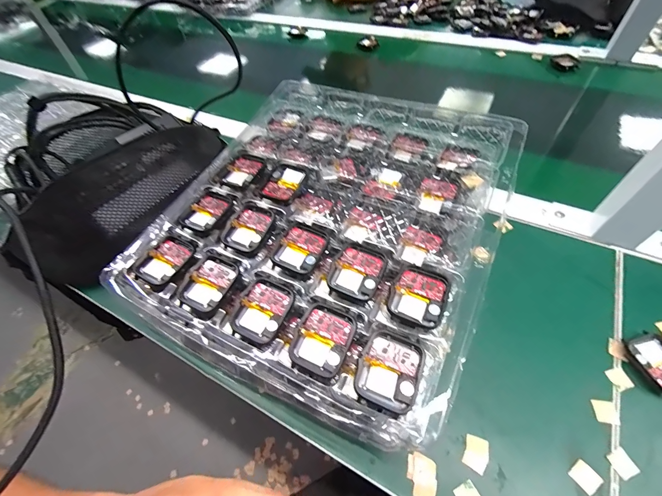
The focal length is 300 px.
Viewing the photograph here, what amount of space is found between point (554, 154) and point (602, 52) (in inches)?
7.99

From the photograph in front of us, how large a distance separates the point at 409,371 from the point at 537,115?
763 millimetres

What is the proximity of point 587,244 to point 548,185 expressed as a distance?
0.492m

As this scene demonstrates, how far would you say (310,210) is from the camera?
27.5 centimetres

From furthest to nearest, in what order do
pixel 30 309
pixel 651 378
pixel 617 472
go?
pixel 30 309 > pixel 651 378 > pixel 617 472

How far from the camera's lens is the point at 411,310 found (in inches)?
8.36

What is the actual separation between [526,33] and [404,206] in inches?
24.81

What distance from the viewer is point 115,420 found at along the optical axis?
3.011 feet

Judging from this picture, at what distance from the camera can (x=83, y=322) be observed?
114.3 centimetres

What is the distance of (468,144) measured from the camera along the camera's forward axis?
29.6 centimetres

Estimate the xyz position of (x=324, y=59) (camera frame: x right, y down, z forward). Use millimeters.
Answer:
(-24, -735, 1186)

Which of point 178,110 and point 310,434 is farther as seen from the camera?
point 178,110

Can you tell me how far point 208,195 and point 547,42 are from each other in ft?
2.370

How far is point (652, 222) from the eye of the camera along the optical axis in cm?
28.4

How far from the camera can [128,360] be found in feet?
3.391

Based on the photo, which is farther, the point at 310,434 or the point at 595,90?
the point at 595,90

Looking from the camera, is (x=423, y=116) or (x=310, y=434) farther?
(x=423, y=116)

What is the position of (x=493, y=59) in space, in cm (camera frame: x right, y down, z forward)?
(35.6, -41.5, 66.8)

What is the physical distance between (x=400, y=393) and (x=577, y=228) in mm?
300

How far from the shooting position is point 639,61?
0.549 m

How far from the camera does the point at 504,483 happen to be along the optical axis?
0.219m

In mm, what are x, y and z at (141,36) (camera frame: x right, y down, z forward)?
(-741, -827, 1190)

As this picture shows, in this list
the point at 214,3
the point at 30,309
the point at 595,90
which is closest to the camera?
the point at 595,90
